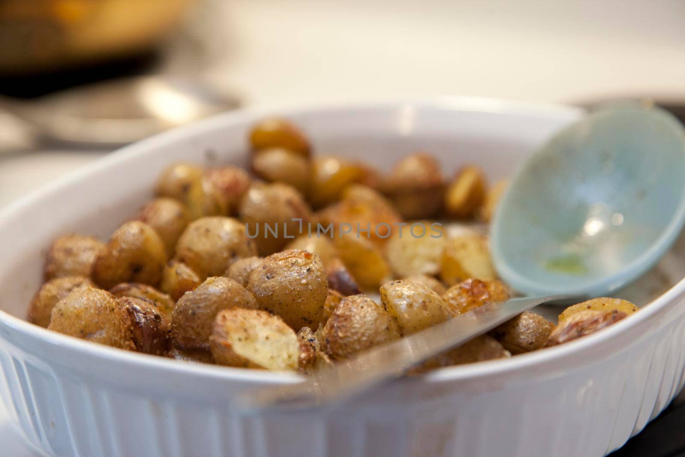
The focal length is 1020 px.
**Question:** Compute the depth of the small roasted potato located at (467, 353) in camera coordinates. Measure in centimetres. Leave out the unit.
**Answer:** 40.7

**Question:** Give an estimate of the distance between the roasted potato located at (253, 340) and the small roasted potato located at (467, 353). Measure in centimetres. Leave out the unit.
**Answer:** 8.6

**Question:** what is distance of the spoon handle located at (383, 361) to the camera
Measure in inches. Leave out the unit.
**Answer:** 14.4

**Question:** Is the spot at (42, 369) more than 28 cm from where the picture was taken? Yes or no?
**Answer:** yes

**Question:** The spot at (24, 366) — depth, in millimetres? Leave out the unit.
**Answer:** 410

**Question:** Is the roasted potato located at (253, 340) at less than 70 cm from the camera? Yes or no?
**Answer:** yes

